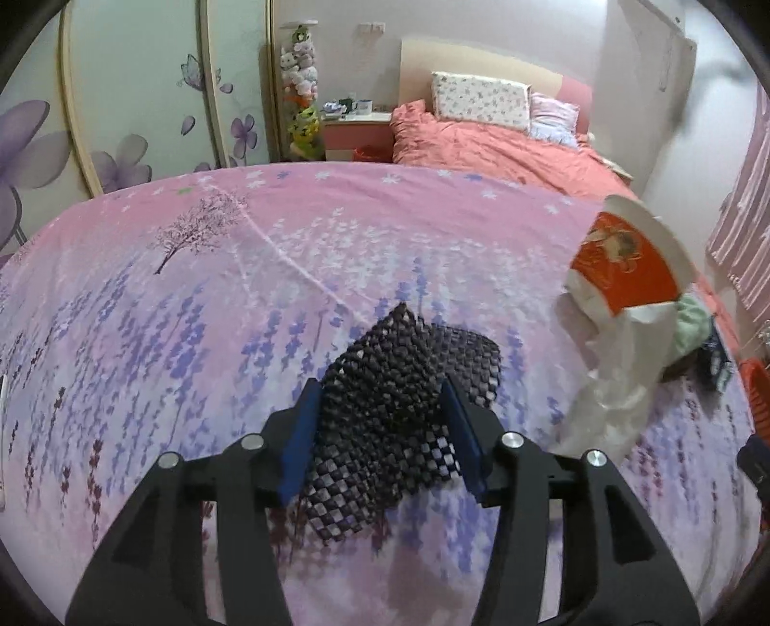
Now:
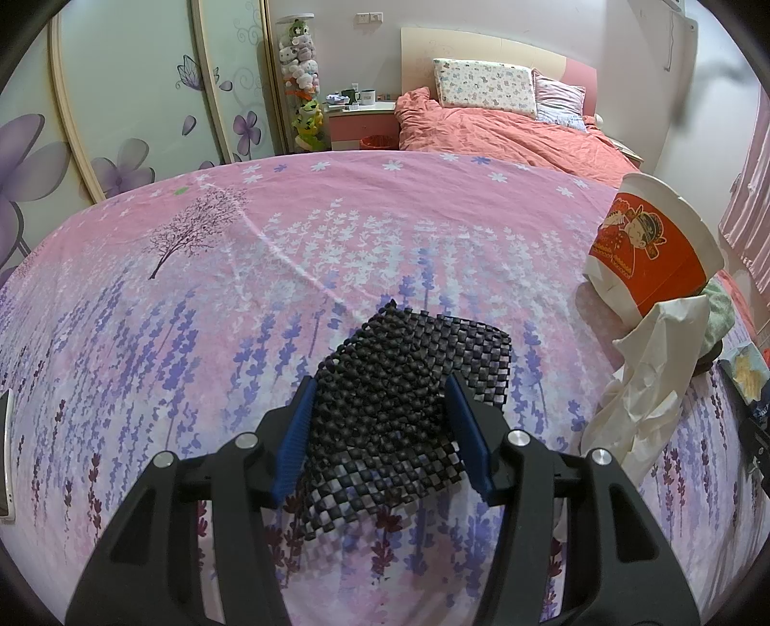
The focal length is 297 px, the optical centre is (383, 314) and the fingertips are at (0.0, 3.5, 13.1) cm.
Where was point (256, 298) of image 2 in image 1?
[263, 297]
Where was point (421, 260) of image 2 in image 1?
[416, 268]
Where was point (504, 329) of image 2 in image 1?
[490, 333]
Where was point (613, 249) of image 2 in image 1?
[592, 263]
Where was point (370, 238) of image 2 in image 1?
[369, 246]
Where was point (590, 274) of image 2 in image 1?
[570, 286]
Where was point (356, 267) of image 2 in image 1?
[357, 273]
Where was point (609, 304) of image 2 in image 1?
[587, 313]
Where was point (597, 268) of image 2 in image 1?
[576, 280]
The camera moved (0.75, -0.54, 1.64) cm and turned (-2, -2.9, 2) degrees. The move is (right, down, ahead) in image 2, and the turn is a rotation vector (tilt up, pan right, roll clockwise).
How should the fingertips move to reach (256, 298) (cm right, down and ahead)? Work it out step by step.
Match in image 1: (263, 297)
Lens distortion: too large to triangulate
Depth by eye ≈ 16.6 cm
Right of the camera ≈ -7.6 cm
Down from the camera ≈ -0.9 cm
Offset = (right, down, depth) − fingertips = (-7.6, -0.9, 16.6) − (0.0, 3.5, 13.1) = (-7.6, -4.4, 3.5) cm
Between the fingers? no
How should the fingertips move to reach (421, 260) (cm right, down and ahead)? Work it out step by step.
Match in image 1: (416, 268)
Lens distortion: small
Corrected for the turn = (416, 268) rotated by (2, 2.9, -2) degrees = (430, 256)
Shift in x = 430 − 421 = 9 px, too small to triangulate
Depth by eye ≈ 18.3 cm
Right of the camera = (x − centre x) × depth ÷ focal length = (421 − 383) × 18.3 ÷ 297 = 2.3 cm
Down from the camera = (y − centre y) × depth ÷ focal length = (260 − 314) × 18.3 ÷ 297 = -3.3 cm
Offset = (right, down, depth) − fingertips = (2.3, -3.3, 18.3) − (0.0, 3.5, 13.1) = (2.3, -6.8, 5.2) cm
Between the fingers? no
